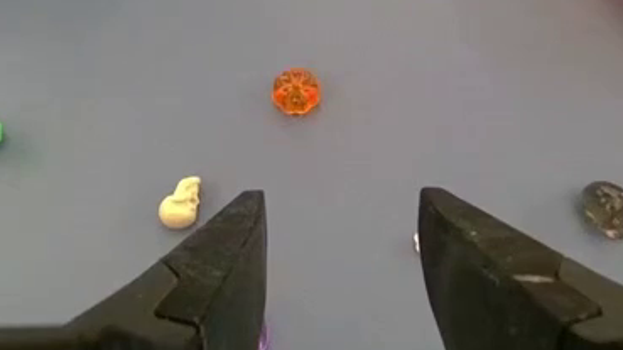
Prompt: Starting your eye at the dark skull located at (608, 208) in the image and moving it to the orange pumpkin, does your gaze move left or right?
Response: left

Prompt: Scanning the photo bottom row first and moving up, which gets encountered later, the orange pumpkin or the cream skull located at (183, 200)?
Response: the orange pumpkin

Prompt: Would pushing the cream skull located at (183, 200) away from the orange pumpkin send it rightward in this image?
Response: no

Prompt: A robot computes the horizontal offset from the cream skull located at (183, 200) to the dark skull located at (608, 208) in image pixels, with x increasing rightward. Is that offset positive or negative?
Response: positive

